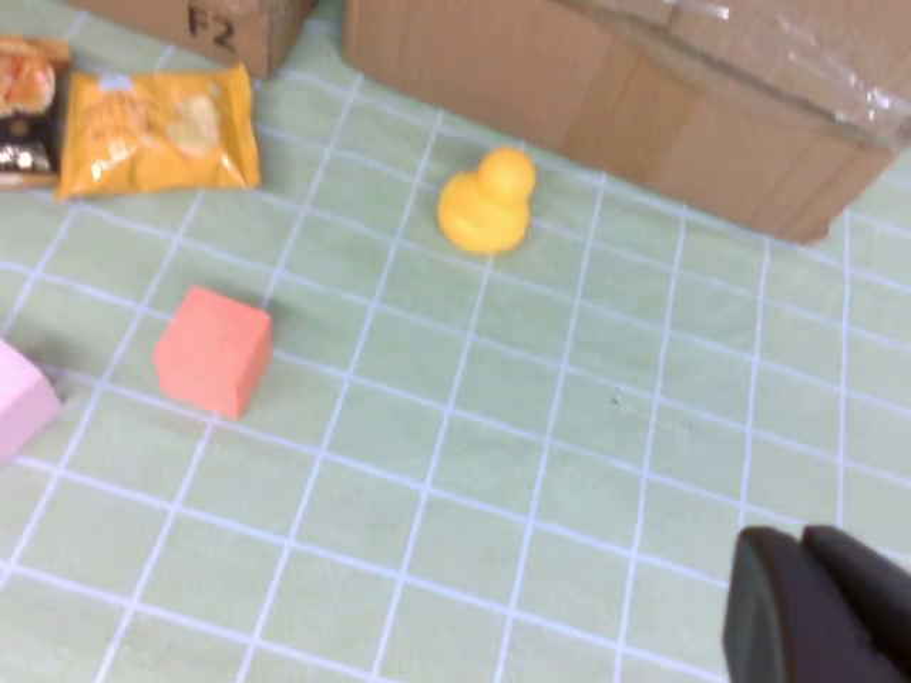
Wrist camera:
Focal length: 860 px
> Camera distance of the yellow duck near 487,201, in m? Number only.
0.421
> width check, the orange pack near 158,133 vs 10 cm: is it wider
nope
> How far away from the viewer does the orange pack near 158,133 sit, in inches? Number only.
15.7
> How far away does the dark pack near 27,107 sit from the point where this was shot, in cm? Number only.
40.1
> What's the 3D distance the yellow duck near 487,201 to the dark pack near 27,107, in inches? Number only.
8.6
